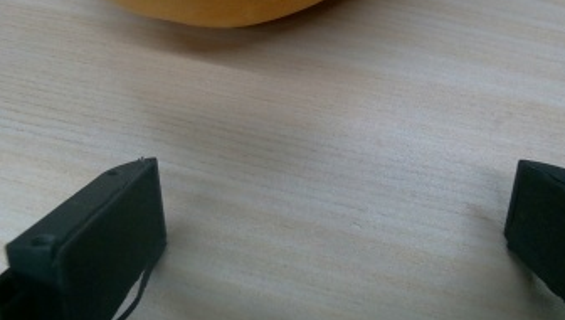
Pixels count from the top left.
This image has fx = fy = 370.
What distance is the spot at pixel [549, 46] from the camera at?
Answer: About 12.4 centimetres.
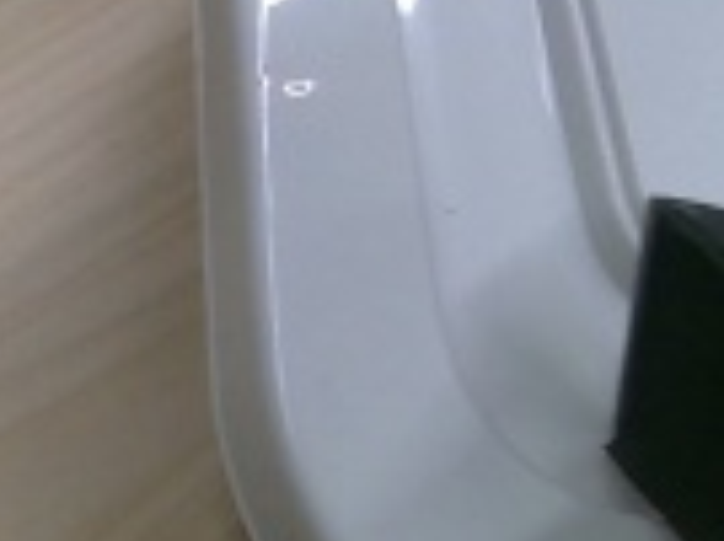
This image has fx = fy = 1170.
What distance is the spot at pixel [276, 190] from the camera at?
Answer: About 10.9 centimetres.
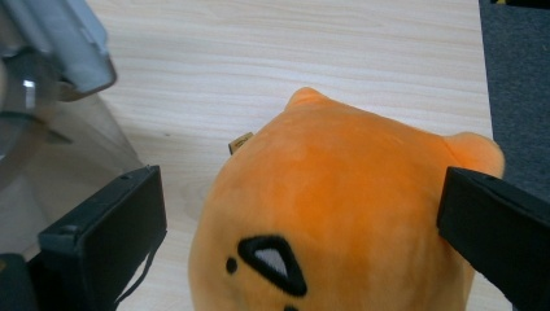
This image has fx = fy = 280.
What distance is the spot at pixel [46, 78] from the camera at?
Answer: About 10.0 centimetres.
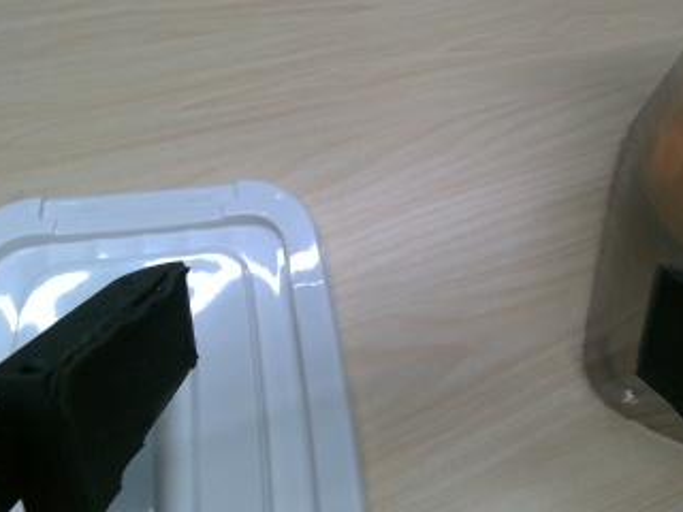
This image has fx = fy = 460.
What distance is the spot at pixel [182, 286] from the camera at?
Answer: About 9.0 centimetres.
